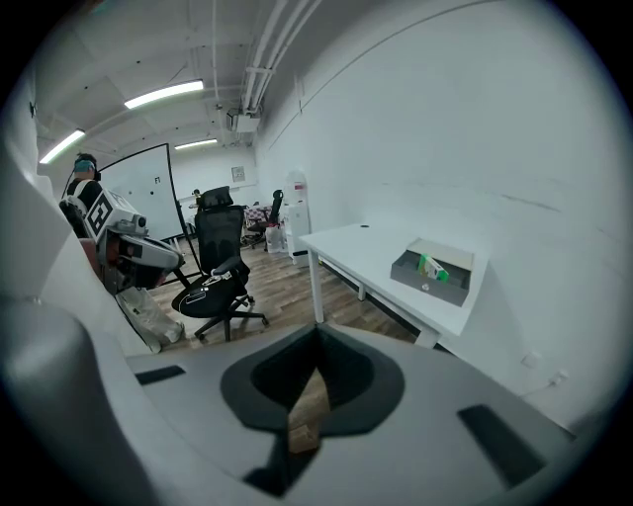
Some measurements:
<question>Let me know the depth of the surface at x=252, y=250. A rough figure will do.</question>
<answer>Maybe 273 centimeters.</answer>
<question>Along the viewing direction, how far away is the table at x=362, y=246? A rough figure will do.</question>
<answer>I'd estimate 72 centimeters.</answer>
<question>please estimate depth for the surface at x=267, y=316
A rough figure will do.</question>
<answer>It's roughly 126 centimeters from the lens.</answer>
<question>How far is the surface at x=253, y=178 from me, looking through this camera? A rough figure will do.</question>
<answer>452 centimeters, roughly.</answer>
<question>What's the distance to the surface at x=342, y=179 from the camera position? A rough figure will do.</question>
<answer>About 126 centimeters.</answer>
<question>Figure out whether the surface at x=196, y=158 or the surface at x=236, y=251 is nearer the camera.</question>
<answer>Should be the surface at x=236, y=251.</answer>
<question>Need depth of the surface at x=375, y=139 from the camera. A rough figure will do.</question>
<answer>Depth: 86 centimeters.</answer>
